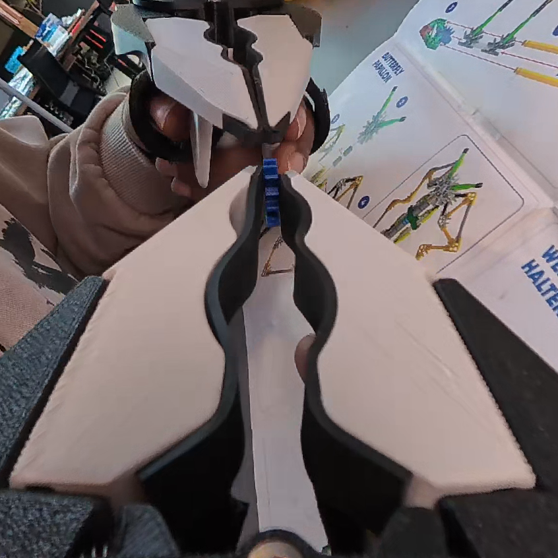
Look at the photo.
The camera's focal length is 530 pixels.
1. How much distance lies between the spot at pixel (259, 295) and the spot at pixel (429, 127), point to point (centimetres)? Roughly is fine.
12 centimetres
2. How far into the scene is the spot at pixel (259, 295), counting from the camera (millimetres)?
277 millimetres
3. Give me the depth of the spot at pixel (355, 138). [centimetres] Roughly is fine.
28 centimetres
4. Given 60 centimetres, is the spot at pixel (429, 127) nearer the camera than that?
yes
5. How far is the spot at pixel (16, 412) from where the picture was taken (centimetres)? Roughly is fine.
7 centimetres
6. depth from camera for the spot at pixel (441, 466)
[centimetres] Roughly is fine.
7 centimetres
